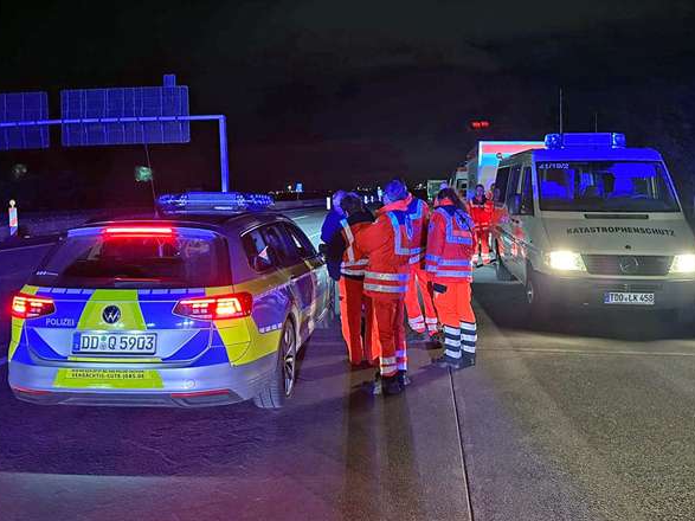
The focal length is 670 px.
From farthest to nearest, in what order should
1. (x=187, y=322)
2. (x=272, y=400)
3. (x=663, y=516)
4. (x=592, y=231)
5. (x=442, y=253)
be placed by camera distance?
(x=592, y=231) → (x=442, y=253) → (x=272, y=400) → (x=187, y=322) → (x=663, y=516)

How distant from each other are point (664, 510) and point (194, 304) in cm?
297

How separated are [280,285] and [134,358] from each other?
4.24 ft

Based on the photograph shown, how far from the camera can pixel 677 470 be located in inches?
159

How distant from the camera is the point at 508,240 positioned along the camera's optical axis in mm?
10834

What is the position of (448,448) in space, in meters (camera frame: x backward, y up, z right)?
(-4.41, -1.23, 0.66)

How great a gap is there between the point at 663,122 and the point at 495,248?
16386mm

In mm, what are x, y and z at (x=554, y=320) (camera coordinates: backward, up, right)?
(-8833, -789, 2736)

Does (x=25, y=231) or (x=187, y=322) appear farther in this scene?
(x=25, y=231)

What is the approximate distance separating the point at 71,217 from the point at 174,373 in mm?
33740

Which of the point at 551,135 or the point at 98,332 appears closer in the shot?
the point at 98,332

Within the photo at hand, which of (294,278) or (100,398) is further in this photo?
(294,278)

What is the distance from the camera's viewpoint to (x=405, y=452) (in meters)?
4.32

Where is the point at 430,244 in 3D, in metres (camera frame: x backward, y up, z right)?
(-6.44, 0.15, 0.80)

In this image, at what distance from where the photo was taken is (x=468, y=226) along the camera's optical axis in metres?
6.50

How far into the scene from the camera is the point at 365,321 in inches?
252

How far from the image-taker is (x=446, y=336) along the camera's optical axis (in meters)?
6.32

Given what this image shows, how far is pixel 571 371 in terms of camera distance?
20.5 ft

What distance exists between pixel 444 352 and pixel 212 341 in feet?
9.40

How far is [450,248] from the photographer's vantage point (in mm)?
6338

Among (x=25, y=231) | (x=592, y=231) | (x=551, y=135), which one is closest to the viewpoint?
(x=592, y=231)

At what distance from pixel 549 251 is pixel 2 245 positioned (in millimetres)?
18367

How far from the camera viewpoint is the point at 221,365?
4414mm
